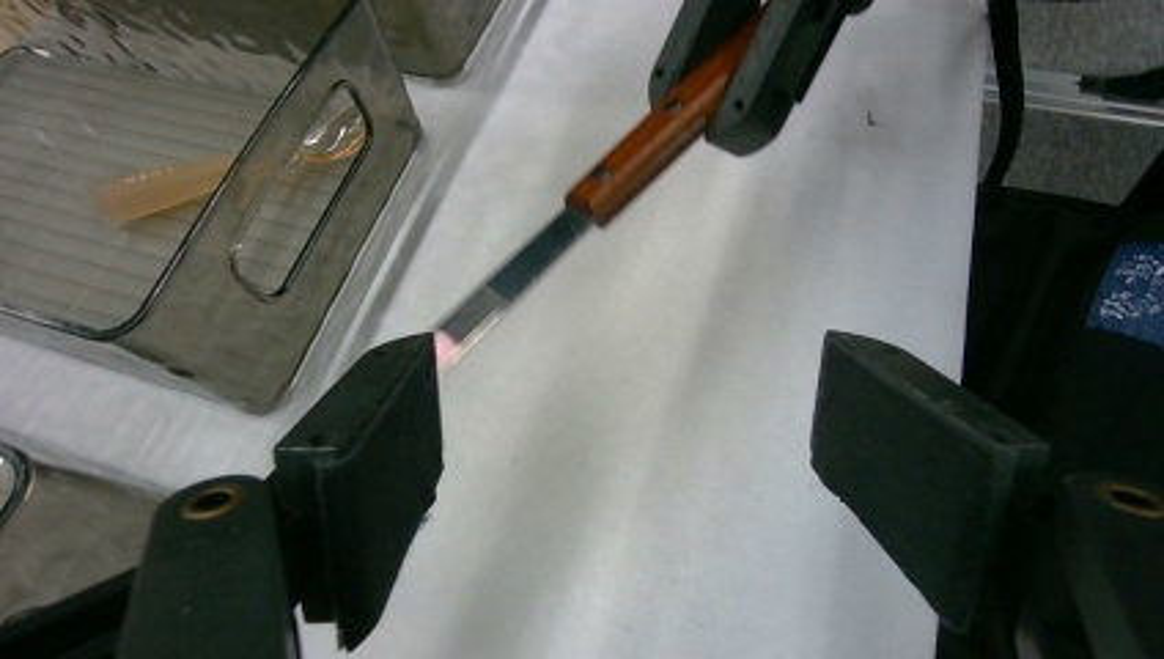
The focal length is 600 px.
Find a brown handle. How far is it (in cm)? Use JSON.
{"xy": [676, 122], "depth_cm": 15.3}
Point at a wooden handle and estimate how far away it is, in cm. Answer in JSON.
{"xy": [144, 193], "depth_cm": 25.5}
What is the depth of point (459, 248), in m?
0.25
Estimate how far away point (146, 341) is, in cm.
16.7
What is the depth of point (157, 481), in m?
0.22
